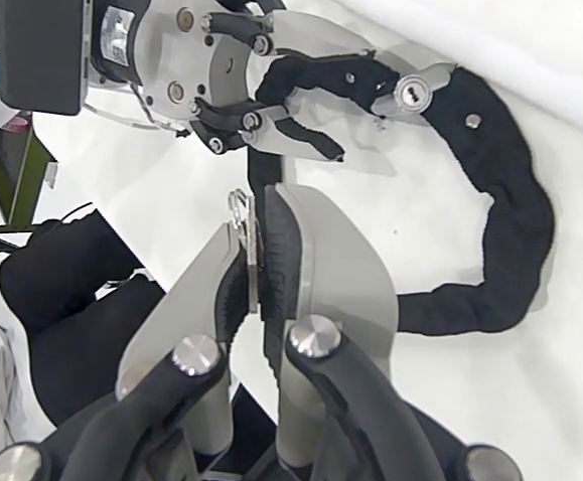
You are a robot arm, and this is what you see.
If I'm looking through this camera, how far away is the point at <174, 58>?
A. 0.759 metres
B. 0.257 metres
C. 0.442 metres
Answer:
B. 0.257 metres
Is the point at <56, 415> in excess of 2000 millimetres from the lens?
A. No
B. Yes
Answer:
A. No
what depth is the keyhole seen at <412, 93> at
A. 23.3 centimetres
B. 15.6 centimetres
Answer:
A. 23.3 centimetres
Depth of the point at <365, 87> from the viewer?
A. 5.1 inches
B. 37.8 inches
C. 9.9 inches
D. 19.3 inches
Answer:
C. 9.9 inches
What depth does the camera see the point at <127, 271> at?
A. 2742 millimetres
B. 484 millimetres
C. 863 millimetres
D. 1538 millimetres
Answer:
C. 863 millimetres
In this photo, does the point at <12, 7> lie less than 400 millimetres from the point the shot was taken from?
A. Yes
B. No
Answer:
A. Yes
